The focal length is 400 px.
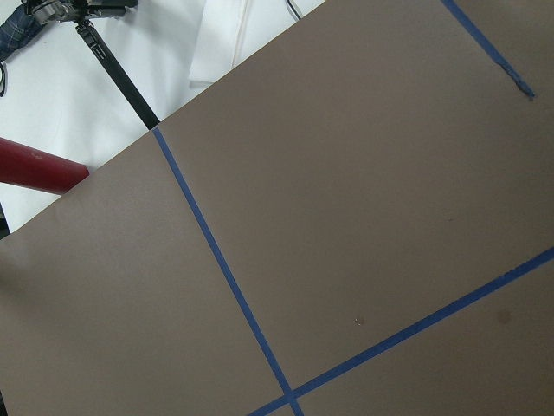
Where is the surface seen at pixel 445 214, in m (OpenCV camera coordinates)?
(0.185, 0.005, 0.444)

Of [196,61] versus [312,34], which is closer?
[312,34]

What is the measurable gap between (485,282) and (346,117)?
243 millimetres

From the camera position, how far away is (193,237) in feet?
1.74

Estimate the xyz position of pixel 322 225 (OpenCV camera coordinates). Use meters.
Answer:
(0.054, 0.018, 0.483)

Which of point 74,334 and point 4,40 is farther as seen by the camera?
point 4,40

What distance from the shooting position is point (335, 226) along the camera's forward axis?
478 millimetres

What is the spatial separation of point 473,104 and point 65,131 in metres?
0.69

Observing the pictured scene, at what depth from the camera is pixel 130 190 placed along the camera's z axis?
0.57 meters

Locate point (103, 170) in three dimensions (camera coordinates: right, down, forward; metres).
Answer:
(-0.254, -0.059, 0.589)

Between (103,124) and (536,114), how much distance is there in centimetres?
66.5

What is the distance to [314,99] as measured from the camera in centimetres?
50.8

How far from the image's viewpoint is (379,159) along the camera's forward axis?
0.47 metres

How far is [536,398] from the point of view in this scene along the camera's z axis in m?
0.40

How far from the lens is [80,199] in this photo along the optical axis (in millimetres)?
594

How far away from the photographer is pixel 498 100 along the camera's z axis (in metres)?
0.45

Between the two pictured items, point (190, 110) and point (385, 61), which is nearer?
point (385, 61)

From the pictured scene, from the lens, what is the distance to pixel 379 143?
0.48 meters

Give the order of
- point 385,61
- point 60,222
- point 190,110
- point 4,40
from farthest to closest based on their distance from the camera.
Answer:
point 4,40
point 60,222
point 190,110
point 385,61

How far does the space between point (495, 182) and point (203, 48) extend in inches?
19.84

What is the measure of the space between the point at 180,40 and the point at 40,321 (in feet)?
1.66

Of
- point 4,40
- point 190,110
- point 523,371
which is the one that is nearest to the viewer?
point 523,371

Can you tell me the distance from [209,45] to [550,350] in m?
0.64
